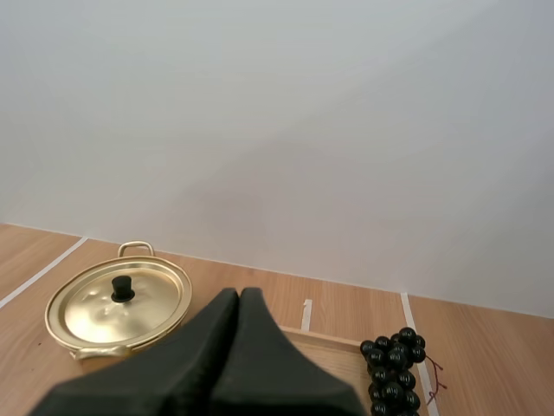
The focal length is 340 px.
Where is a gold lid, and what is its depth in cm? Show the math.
Pixel: (125, 302)
Edges: (62, 344), (178, 266)
Size in pixels = √((178 - 62)² + (344 - 266)²) = 140 px
True size ≈ 16.8 cm
Distance from the camera = focal length · true size / size in pixels = 340 · 16.8 / 140 = 40.8 cm
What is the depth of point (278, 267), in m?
0.62
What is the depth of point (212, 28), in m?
0.45
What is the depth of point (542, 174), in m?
0.47
